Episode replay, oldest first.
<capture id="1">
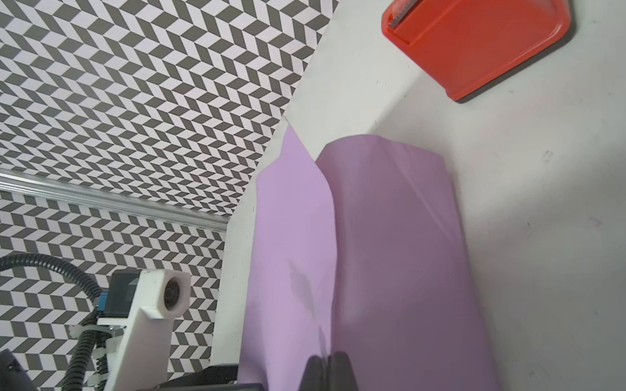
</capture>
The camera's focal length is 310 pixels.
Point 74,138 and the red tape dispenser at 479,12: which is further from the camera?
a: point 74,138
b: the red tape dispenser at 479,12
a
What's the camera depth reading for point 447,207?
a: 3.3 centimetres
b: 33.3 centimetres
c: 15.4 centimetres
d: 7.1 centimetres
c
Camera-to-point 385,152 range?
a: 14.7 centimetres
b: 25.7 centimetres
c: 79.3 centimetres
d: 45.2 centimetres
a
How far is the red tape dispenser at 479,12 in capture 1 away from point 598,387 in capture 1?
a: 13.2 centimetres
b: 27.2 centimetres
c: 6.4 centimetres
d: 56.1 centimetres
a
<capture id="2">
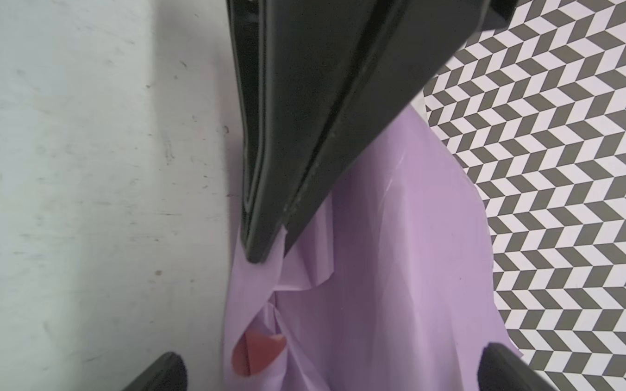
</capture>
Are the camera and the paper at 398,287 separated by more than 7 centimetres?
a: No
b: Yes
b
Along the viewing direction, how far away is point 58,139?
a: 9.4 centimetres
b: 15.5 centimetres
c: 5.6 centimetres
a
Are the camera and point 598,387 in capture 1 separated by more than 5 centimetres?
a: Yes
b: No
a
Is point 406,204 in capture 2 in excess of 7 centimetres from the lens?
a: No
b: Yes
b
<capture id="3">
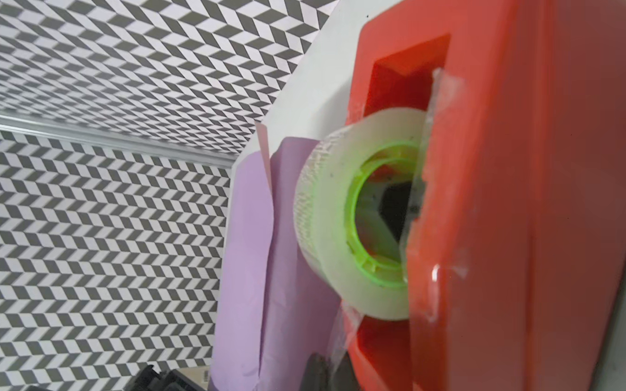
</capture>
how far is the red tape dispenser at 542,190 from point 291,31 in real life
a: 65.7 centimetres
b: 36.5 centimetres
b
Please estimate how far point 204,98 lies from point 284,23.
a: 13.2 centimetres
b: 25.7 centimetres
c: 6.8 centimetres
b
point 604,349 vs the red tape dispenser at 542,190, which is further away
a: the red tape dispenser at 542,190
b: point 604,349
b
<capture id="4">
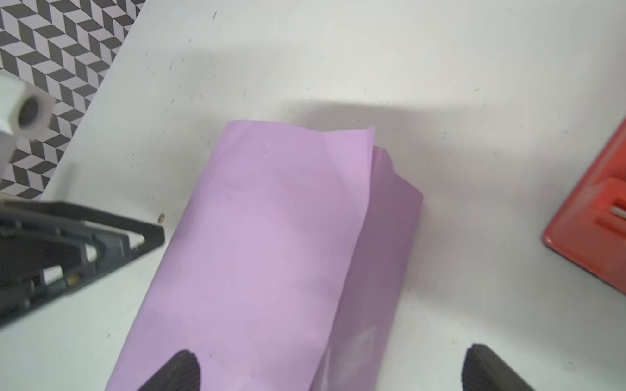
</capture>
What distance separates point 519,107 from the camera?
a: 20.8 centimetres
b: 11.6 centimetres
a
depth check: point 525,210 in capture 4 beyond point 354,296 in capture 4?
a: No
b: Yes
b
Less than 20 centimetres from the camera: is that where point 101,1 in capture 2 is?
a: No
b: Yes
b
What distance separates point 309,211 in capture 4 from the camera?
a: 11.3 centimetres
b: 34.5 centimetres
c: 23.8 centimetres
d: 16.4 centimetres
d
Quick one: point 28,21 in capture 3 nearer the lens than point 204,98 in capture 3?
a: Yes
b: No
a
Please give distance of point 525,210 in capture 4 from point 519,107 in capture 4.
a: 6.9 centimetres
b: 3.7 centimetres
a
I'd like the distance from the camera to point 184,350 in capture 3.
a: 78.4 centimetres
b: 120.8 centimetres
a
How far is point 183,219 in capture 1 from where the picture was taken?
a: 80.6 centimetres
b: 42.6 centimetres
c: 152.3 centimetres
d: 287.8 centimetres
a
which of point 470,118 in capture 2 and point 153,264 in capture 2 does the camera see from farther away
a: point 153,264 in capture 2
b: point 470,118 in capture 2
b
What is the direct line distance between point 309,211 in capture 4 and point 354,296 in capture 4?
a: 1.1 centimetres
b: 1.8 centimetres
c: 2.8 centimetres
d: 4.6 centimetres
d
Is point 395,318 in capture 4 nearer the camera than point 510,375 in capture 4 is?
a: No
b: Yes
a
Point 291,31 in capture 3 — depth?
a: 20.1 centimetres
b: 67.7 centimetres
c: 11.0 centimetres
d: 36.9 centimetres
d
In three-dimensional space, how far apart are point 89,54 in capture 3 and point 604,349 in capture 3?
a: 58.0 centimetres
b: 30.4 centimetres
a
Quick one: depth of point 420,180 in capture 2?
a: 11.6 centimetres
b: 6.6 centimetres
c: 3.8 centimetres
a
